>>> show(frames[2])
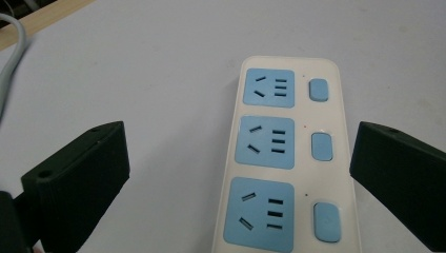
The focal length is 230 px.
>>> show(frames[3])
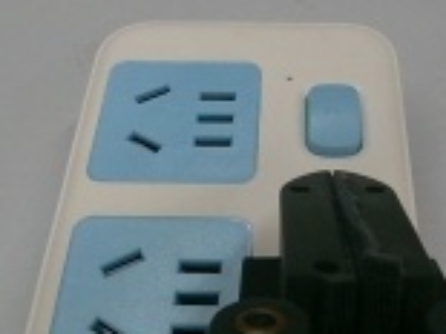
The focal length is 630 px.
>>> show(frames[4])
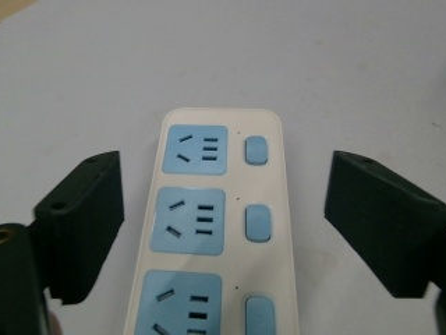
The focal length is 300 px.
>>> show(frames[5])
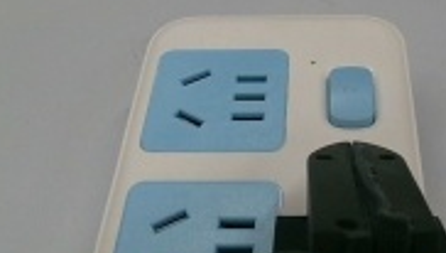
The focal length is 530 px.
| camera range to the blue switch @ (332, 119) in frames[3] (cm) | 12.9 |
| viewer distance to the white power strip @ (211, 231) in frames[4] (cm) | 14.2 |
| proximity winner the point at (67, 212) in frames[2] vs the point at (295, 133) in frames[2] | point at (67, 212) in frames[2] |
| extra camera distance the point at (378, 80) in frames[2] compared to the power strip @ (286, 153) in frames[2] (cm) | 5.3 |
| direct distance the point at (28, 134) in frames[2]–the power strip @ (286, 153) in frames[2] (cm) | 21.5 |
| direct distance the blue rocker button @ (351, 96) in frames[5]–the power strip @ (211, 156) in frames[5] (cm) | 3.6 |
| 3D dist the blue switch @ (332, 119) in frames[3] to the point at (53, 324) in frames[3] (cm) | 6.7 |
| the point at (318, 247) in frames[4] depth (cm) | 16.5 |
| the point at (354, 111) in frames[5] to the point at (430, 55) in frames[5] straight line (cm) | 6.3 |
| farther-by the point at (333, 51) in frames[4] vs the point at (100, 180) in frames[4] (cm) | 17.1 |
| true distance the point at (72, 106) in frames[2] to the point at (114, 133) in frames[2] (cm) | 16.1 |
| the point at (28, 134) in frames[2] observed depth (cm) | 19.6 |
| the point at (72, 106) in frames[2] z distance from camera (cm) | 20.7 |
